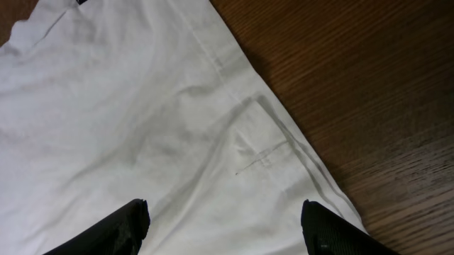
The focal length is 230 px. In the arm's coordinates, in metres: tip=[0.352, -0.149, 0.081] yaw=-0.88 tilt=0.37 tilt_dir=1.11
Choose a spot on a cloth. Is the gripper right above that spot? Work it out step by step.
Cloth: at (144, 116)
Spot straight below the gripper: (243, 159)
Offset right in the picture ≈ -0.085 m
Offset up in the picture ≈ 0.034 m
Picture right, in the arm's axes = (cos(yaw), sin(yaw)) = (cos(-0.88), sin(-0.88)) = (0.637, -0.771)
Picture up, in the arm's axes = (-sin(yaw), cos(yaw)) = (0.771, 0.637)
Move = offset right * picture right + offset up * picture up = -0.085 * (0.637, -0.771) + 0.034 * (0.771, 0.637) = (-0.028, 0.087) m
New position = tip + move = (0.352, -0.149) + (-0.028, 0.087) = (0.324, -0.062) m
Length of the move = sqrt((-0.028)^2 + 0.087^2) = 0.091 m
Lined up (within 0.02 m)? 0.091 >= 0.02, so no
